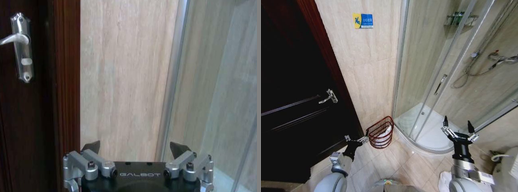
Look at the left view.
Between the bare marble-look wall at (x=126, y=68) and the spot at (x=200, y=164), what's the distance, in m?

0.430 meters.

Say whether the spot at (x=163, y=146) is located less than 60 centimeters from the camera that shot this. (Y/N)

N.

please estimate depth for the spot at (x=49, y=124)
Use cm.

45.1 centimeters.

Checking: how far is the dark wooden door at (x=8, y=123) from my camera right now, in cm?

41.6 centimeters.

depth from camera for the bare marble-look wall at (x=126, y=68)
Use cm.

53.3 centimeters.

